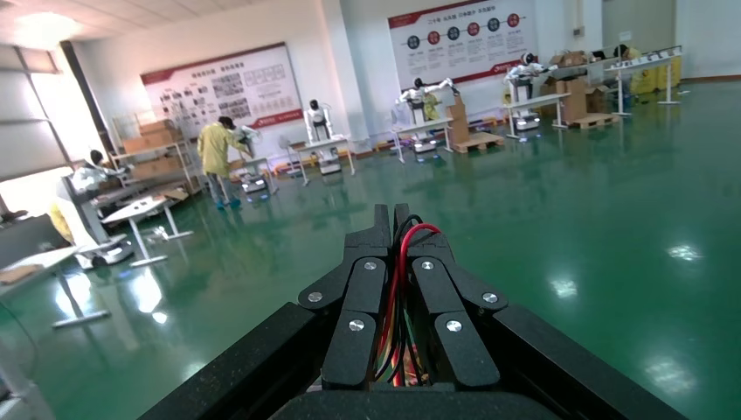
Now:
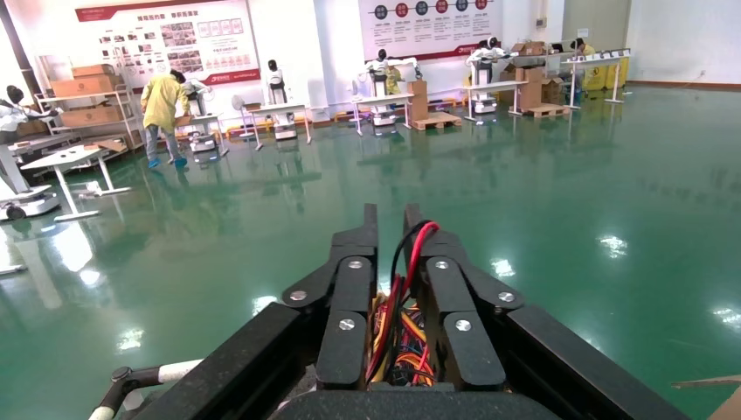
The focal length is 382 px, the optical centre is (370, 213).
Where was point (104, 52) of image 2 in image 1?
[165, 109]
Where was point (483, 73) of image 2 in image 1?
[522, 90]
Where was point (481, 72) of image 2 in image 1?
[519, 89]
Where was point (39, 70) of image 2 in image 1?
[112, 131]
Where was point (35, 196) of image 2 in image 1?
[114, 245]
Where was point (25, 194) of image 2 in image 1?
[106, 244]
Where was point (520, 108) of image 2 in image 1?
[565, 121]
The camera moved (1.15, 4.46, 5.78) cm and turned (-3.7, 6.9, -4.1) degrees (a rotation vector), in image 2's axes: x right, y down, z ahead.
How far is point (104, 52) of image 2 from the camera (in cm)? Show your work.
Same point in image 1: (165, 109)
Lens distortion: small
Without the rotation = (165, 109) rotated by (3.7, -6.9, 4.1) degrees = (106, 55)
Disparity in y = 55 - 52 = 3 px, too small to triangulate
Estimated depth ≈ 888.6 cm
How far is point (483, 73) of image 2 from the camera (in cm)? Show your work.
Same point in image 1: (522, 90)
Lens distortion: small
Without the rotation = (522, 90) rotated by (3.7, -6.9, 4.1) degrees = (483, 77)
Disparity in y = 77 - 73 = 4 px, too small to triangulate
Estimated depth ≈ 856.4 cm
